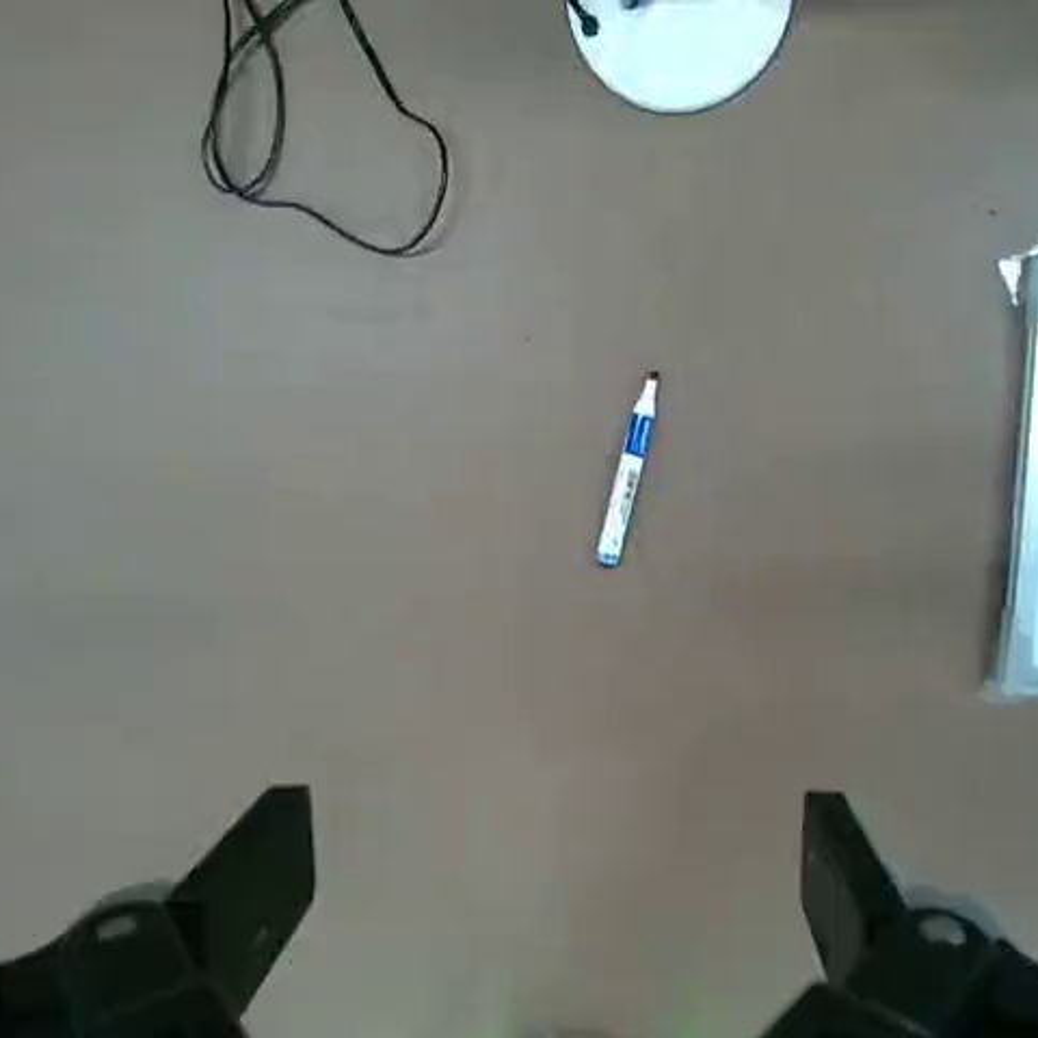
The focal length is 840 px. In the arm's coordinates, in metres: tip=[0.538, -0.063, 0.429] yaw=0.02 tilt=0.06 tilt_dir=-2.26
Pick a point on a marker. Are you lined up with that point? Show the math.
Marker: at (643, 411)
Going straight down, the gripper lands at: (629, 499)
Offset right in the picture ≈ 0.009 m
Offset up in the picture ≈ 0.060 m
Picture right, in the arm's axes = (cos(yaw), sin(yaw)) = (cos(0.02), sin(0.02)) = (1.000, 0.020)
Picture up, in the arm's axes = (-sin(yaw), cos(yaw)) = (-0.020, 1.000)
Move = offset right * picture right + offset up * picture up = 0.009 * (1.000, 0.020) + 0.060 * (-0.020, 1.000) = (0.008, 0.060) m
Target = tip + move = (0.538, -0.063) + (0.008, 0.060) = (0.546, -0.003) m
Length of the move = sqrt(0.008^2 + 0.060^2) = 0.061 m
Lined up (within 0.02 m)? 0.061 >= 0.02, so no
